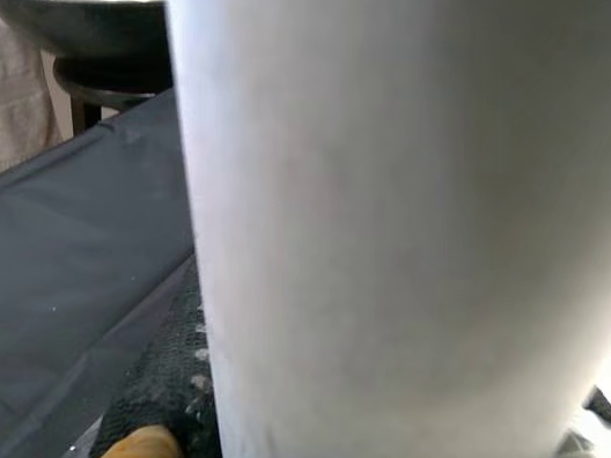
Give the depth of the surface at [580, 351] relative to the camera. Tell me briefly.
The camera is 0.058 m from the surface at [580, 351].
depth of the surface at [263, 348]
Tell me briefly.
I'd estimate 0.062 m.
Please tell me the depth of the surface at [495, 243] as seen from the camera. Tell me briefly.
The depth is 0.049 m.
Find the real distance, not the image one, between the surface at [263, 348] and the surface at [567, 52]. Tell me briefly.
roughly 0.047 m
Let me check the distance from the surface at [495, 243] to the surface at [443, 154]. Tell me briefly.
Estimated: 0.011 m.
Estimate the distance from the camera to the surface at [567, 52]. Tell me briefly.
Its depth is about 0.040 m.
